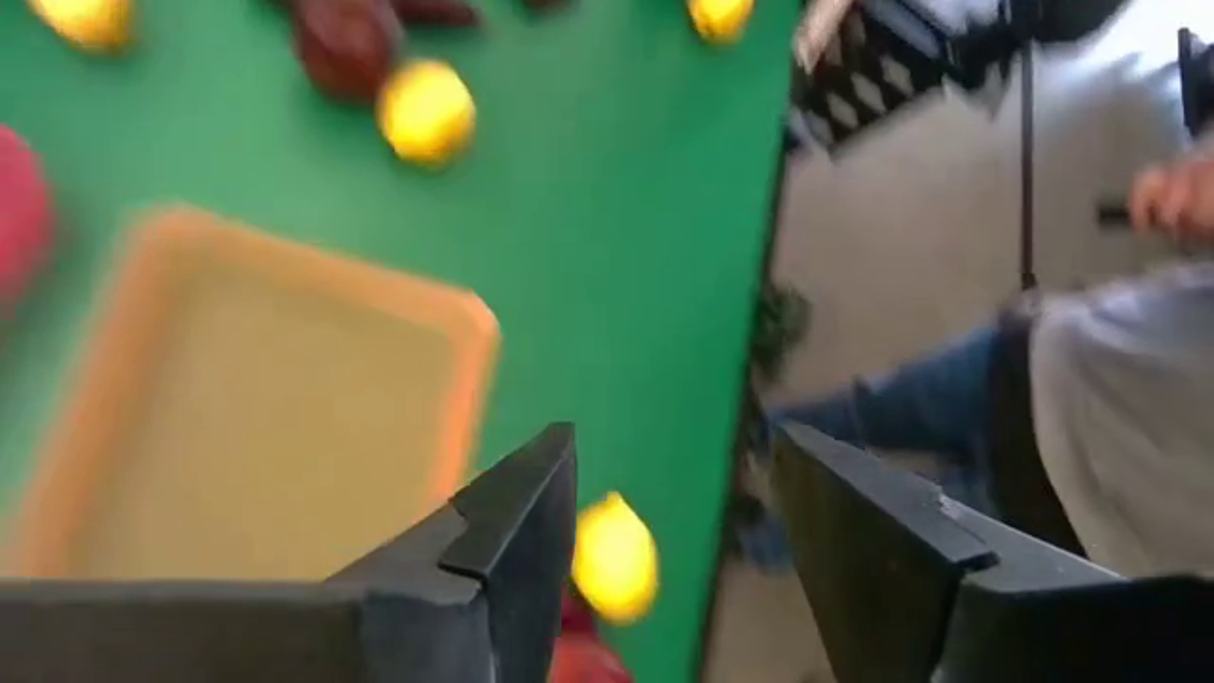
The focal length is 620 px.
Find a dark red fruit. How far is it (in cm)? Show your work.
Pixel: (348, 29)
Edge pixels: (296, 51), (397, 51)
Size in the image = 397 − 296 = 101 px
True size ≈ 5.9 cm
Depth = focal length × true size ÷ size in the image = 620 × 5.9 ÷ 101 = 36.2 cm
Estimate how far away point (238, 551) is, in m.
0.34
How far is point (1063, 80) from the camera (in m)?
2.45
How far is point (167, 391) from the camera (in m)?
0.34
